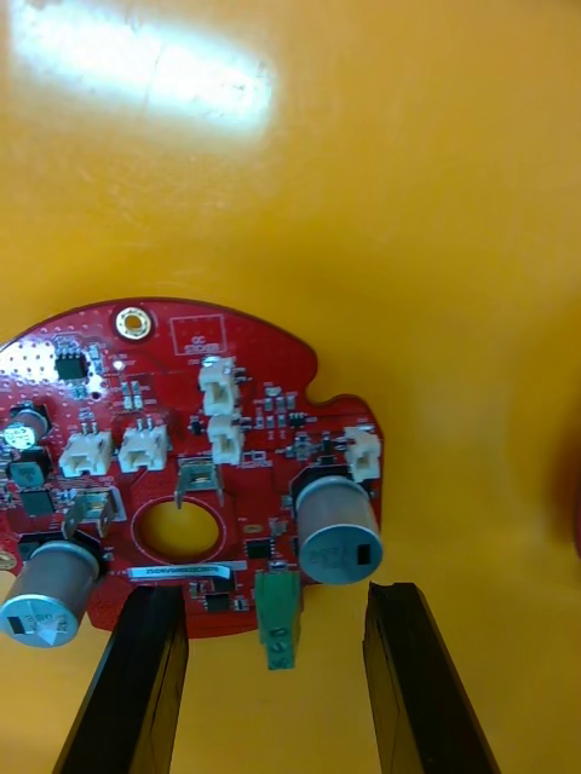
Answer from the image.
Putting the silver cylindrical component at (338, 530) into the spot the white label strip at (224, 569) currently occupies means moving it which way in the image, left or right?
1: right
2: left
2
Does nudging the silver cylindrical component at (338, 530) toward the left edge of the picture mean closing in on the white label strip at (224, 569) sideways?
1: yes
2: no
1
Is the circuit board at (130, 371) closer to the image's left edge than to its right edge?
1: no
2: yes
2
